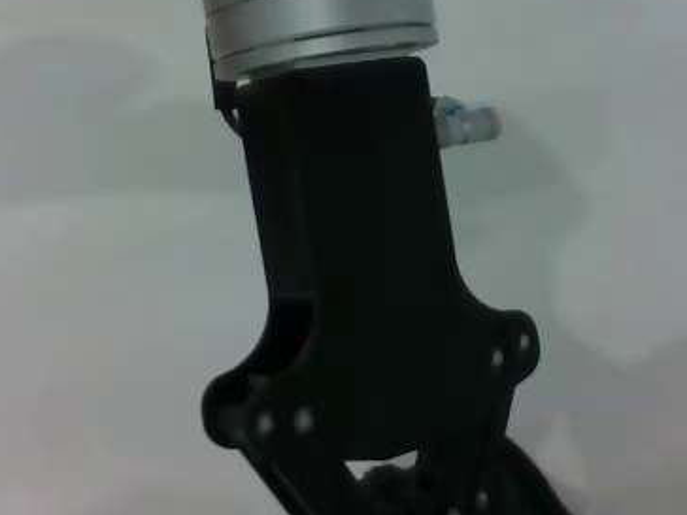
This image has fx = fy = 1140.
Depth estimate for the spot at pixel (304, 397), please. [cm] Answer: 25.1
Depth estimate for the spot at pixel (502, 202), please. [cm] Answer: 45.7
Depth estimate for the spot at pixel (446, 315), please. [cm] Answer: 26.3
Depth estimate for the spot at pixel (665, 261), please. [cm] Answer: 43.5
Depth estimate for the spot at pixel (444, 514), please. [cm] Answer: 26.7
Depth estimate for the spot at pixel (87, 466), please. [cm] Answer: 37.1
